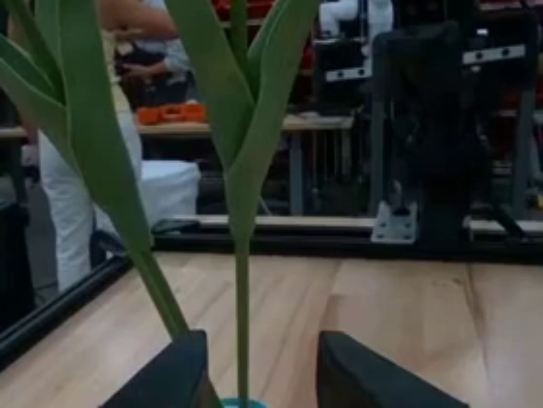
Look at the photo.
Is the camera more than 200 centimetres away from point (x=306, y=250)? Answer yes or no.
No

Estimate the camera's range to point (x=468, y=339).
About 55.1 centimetres

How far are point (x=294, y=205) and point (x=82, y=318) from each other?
About 270.1 centimetres

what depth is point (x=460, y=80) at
About 55.9 centimetres

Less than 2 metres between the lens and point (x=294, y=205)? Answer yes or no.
No

